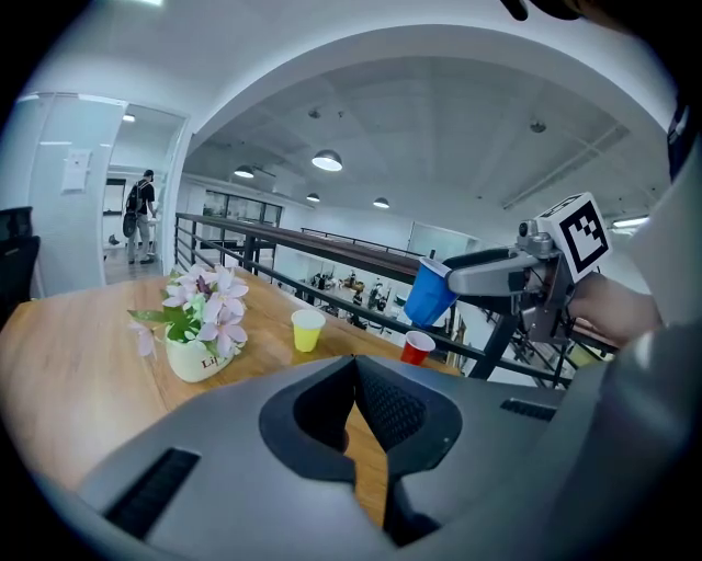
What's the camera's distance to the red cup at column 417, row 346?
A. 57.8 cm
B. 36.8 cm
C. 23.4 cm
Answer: B
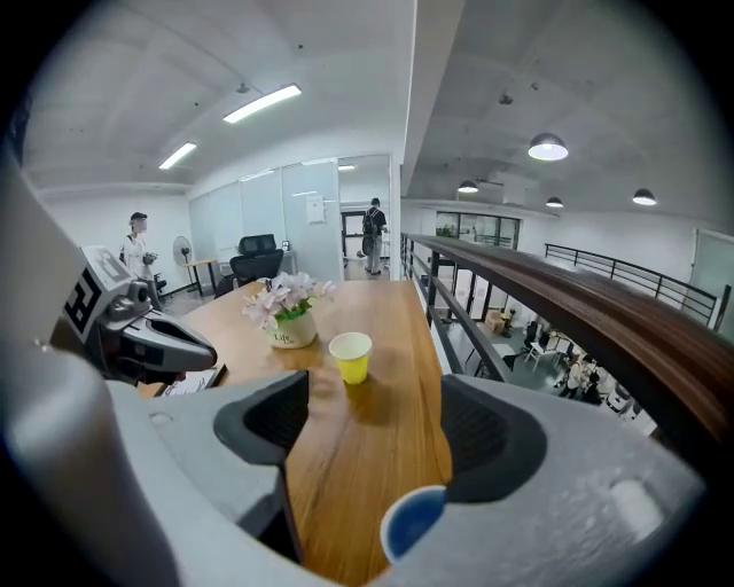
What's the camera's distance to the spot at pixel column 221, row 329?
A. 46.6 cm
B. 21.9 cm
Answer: A
